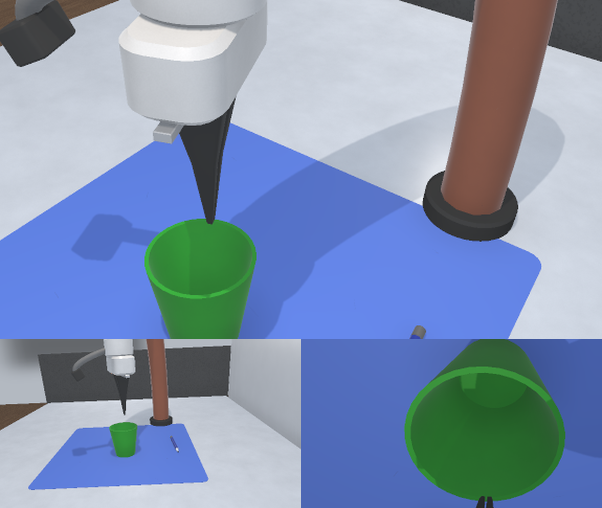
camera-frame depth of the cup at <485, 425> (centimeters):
22.8
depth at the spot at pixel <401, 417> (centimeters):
26.4
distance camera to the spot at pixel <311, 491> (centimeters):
31.9
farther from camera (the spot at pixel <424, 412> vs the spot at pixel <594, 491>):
spot at pixel <594, 491>
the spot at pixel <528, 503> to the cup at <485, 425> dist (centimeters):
10.2
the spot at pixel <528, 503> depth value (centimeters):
29.0
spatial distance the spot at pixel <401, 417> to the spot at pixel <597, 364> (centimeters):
14.9
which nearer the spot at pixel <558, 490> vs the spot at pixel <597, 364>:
spot at pixel <597, 364>
